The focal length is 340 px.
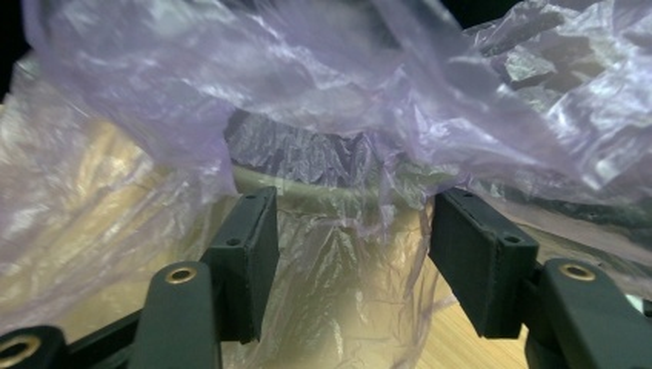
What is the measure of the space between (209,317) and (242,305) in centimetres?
1.7

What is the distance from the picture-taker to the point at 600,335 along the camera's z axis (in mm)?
51

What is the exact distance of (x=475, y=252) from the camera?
80mm

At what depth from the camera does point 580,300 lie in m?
0.058

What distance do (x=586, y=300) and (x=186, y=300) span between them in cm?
7.0

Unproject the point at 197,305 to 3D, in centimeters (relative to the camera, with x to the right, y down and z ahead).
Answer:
(-2.2, 2.1, 5.7)

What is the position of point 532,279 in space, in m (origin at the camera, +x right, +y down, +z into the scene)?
(0.045, 0.021, 0.072)

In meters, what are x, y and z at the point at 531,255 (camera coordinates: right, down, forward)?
(0.043, 0.015, 0.070)

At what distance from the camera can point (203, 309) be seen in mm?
56

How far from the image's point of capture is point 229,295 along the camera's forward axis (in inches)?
2.79

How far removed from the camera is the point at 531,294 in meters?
0.070

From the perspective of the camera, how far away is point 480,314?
78 millimetres

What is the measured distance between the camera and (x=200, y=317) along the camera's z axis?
0.055 m

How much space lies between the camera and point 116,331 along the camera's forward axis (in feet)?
0.199
